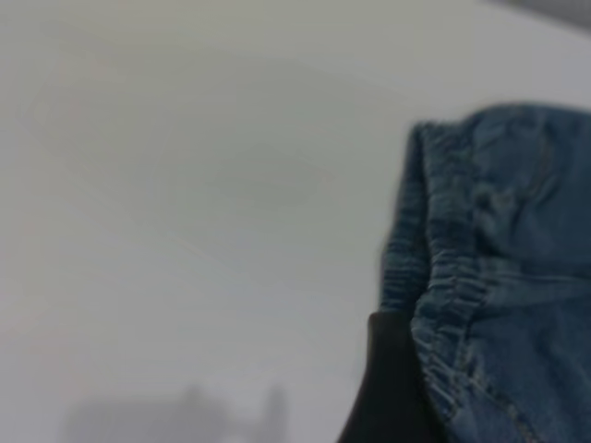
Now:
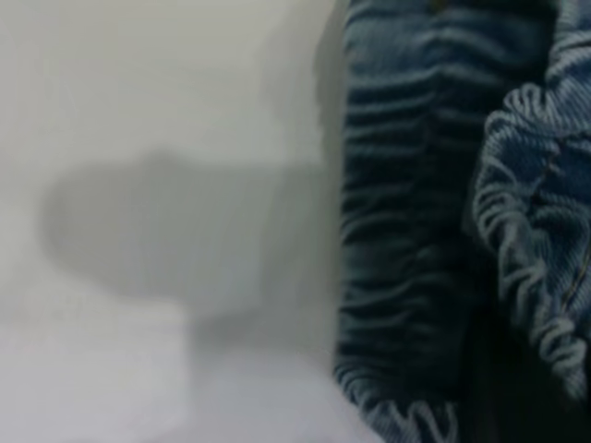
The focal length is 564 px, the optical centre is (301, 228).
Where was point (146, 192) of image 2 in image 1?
[322, 300]
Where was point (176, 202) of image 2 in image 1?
[331, 304]
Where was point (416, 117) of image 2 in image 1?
[404, 286]
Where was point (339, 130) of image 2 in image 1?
[380, 289]
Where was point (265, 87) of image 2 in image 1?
[359, 273]
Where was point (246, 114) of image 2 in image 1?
[352, 281]
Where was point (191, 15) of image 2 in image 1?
[339, 252]
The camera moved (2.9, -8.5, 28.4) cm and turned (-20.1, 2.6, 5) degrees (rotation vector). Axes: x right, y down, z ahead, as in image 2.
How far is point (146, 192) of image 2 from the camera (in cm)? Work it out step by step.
Match in image 1: (322, 300)
Lens distortion: small
Without the rotation = (322, 300) rotated by (20.1, -2.6, -5) degrees = (294, 99)
Shift in x = 294 - 146 = 148 px
Pixels from centre = 294 - 301 = -7 px
Depth = (focal length * move right - pixels from centre * move ahead) / shift = (564 * 2.9 - (-7) * 28.4) / 148 = (1635.6 - (-198.8)) / 148 = 1834.4 / 148 = 12.4 cm
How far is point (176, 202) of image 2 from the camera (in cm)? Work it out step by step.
Match in image 1: (331, 304)
Lens distortion: small
Without the rotation = (331, 304) rotated by (20.1, -2.6, -5) degrees = (303, 102)
Shift in x = 303 - 176 = 127 px
Pixels from centre = 303 - 301 = 2 px
Depth = (focal length * move right - pixels from centre * move ahead) / shift = (564 * 2.9 - 2 * 28.4) / 127 = (1635.6 - 56.8) / 127 = 1578.8 / 127 = 12.4 cm
